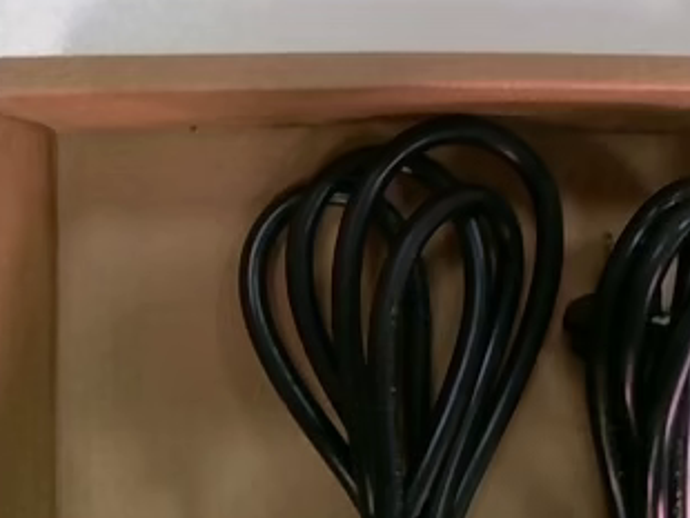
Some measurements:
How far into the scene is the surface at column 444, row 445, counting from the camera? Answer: 0.184 m
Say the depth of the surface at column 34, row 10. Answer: 0.199 m
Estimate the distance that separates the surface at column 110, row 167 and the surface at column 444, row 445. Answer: 0.097 m
